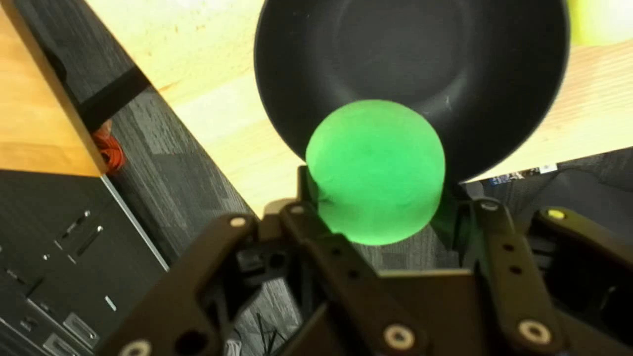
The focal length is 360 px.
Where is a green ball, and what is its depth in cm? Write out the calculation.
Pixel: (374, 152)
Edge pixels: (316, 186), (444, 156)
Span in pixels = sqrt((444 - 316)^2 + (186 - 156)^2) = 131 px
Real span ≈ 5.4 cm
Depth = focal length * real span / span in pixels = 360 * 5.4 / 131 = 14.8 cm
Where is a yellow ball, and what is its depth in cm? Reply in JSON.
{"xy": [601, 18], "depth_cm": 18.2}
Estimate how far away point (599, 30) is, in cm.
18.7
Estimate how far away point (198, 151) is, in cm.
153.7
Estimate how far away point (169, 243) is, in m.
2.021
